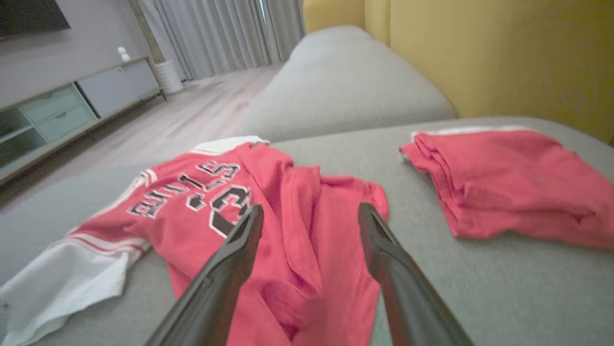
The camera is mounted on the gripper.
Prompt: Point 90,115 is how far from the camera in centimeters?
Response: ~188.6 cm

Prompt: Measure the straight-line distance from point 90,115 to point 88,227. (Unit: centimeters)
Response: ~233.4 cm

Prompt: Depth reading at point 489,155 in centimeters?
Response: ~21.9 cm

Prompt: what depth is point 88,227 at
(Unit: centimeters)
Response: ~26.3 cm

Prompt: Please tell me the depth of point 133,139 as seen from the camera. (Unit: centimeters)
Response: ~184.9 cm

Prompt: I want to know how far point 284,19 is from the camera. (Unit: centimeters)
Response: ~304.5 cm

